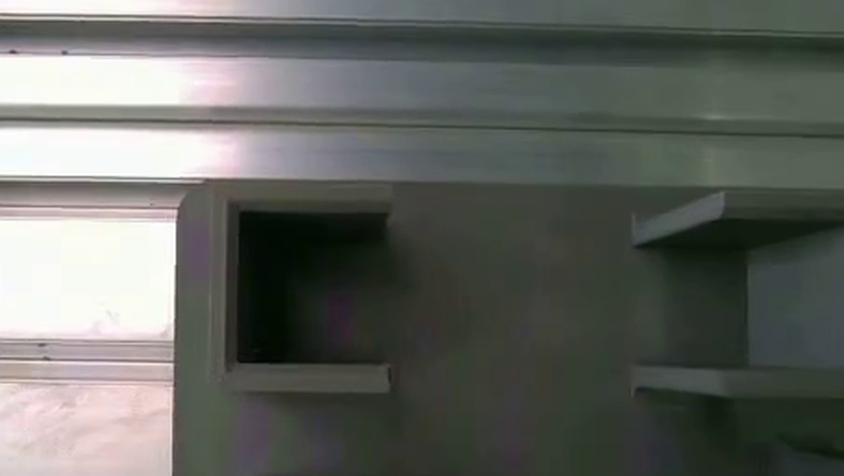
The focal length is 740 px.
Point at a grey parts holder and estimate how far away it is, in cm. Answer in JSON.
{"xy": [774, 282], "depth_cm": 16.1}
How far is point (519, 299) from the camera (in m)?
0.17
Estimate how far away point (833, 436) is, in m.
0.17
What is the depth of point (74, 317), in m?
0.18
